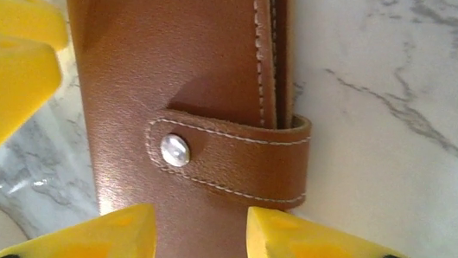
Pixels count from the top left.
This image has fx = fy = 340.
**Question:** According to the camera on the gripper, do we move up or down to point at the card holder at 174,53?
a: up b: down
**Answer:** a

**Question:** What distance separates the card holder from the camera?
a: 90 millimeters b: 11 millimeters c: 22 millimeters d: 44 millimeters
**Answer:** a

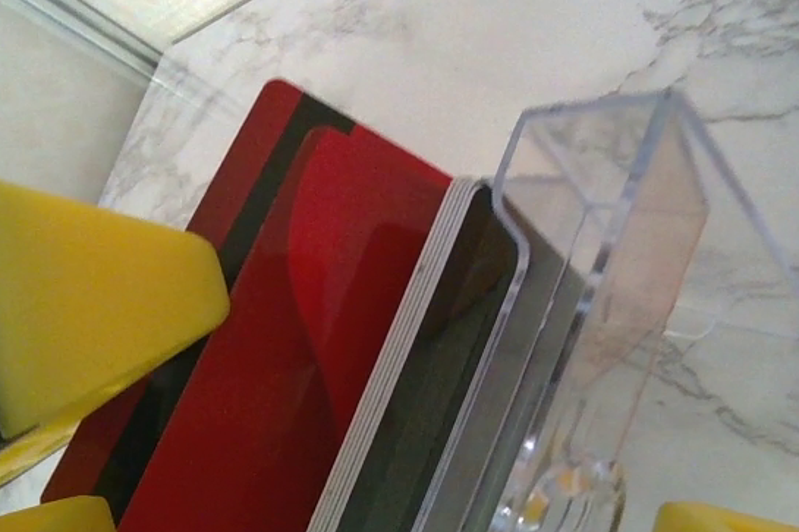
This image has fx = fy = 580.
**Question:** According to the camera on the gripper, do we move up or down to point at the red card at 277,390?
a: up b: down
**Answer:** a

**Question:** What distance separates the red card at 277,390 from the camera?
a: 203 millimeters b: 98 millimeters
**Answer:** b

